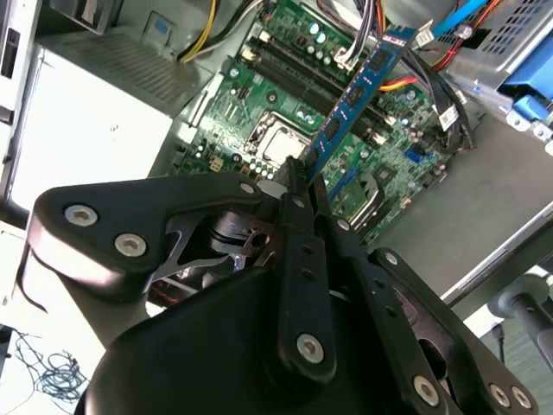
Operator: Which of these two is further from the camera: point (50, 264), point (233, 120)?
Robot: Point (233, 120)
Operator: How distant is point (50, 264) from point (478, 305)? Measure in centimetres.
Robot: Approximately 56.3 cm
Operator: Is point (271, 22) less than 56 cm out from the lens? Yes or no?
Robot: Yes
Operator: How far into the scene is point (237, 35), counting from the camera? Measure in centimetres.
Robot: Approximately 31.3 cm
Operator: What's the range from the camera to point (478, 305)? Measure in centimetres.
Robot: Approximately 49.6 cm
Operator: Along the viewing direction, how far away is point (155, 245)? Measure in centimetres.
Robot: Approximately 7.8 cm
Operator: Tell me the distance from the viewpoint to point (273, 385). Measure in centimetres.
Robot: Approximately 6.4 cm
